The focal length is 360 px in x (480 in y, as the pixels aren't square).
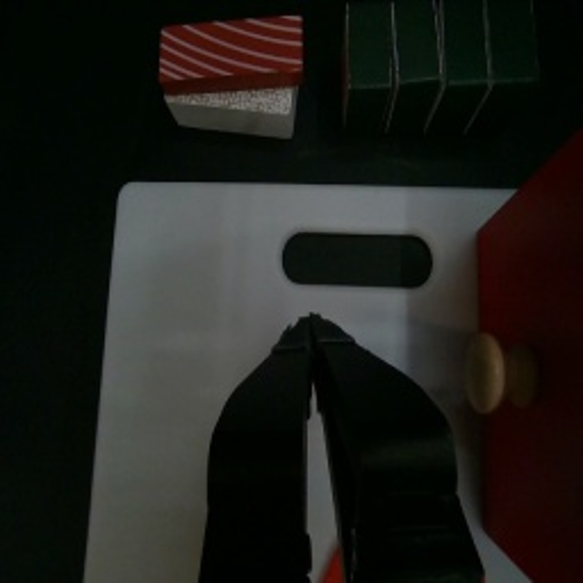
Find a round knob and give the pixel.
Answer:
(486,370)

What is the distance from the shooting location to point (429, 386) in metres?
0.194

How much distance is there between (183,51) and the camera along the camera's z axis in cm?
20.1

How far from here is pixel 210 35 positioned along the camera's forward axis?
0.201 metres

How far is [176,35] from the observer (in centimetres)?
20.4

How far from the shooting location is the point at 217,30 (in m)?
0.201

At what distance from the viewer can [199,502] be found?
197 mm

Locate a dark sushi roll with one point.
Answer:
(422, 46)

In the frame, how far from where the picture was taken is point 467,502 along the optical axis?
0.612 feet

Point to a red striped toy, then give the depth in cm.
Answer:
[228,69], 19.8 cm
